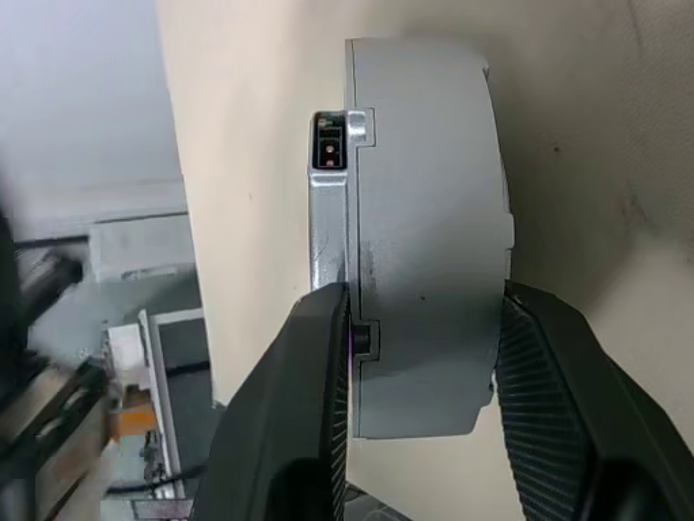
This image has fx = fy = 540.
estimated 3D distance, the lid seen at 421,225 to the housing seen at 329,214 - 2 centimeters
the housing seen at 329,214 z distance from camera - 10 centimeters
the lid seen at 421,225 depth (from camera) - 9 centimeters
